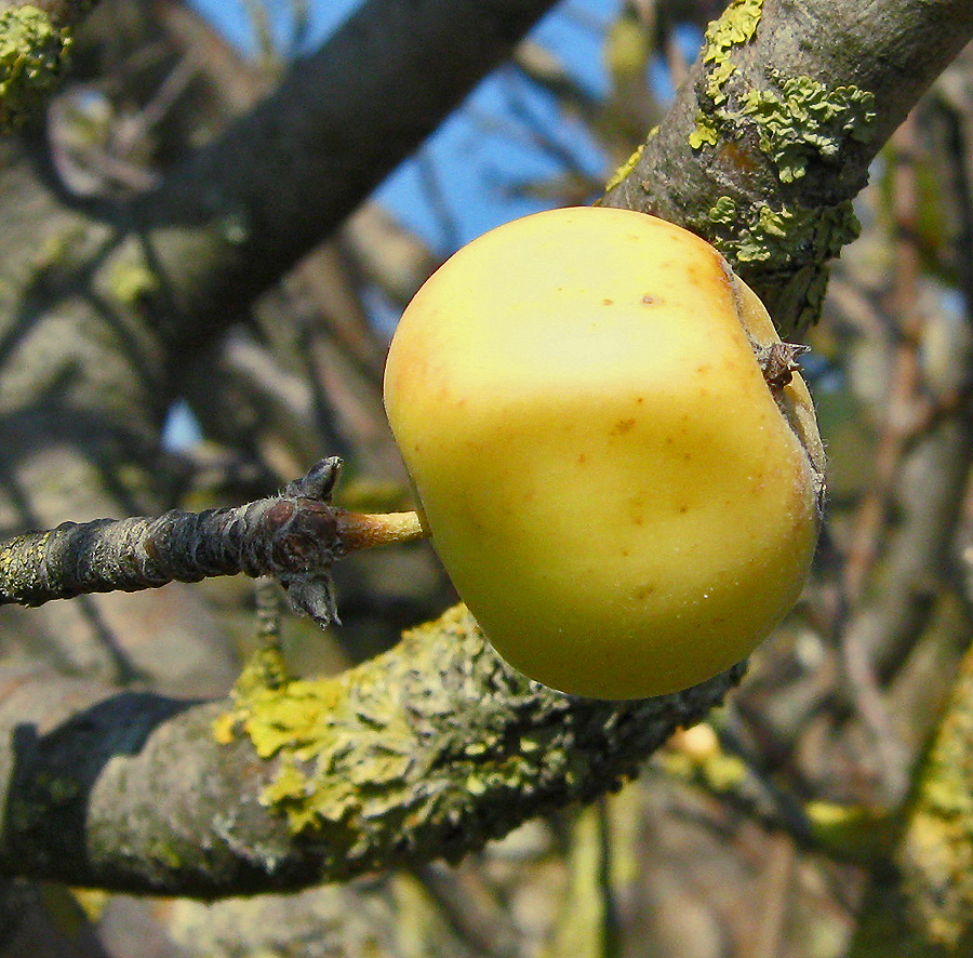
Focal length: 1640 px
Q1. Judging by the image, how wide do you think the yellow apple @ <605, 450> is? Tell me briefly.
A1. About 5 cm.

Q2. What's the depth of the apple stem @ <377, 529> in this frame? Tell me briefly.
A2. That's 17 cm.

